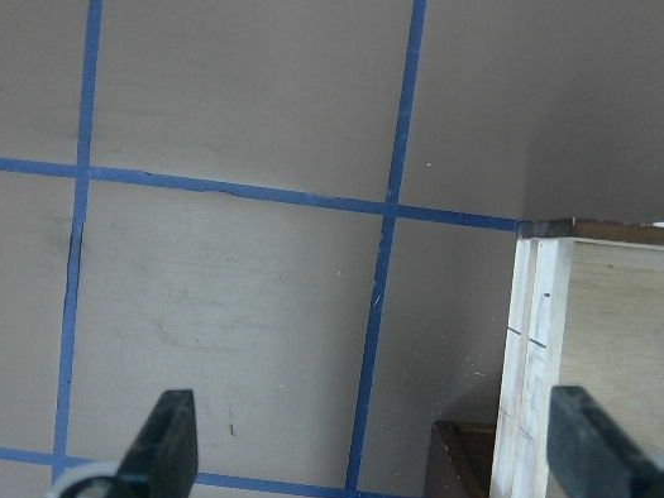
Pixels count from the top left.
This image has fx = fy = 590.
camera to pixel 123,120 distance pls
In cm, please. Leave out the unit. 44.9
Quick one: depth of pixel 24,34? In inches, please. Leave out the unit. 17.4
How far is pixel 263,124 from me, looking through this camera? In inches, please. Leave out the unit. 17.7
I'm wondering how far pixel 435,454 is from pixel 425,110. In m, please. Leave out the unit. 0.262
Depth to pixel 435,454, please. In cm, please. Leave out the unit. 45.1
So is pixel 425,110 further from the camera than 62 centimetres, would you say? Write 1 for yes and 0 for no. 0
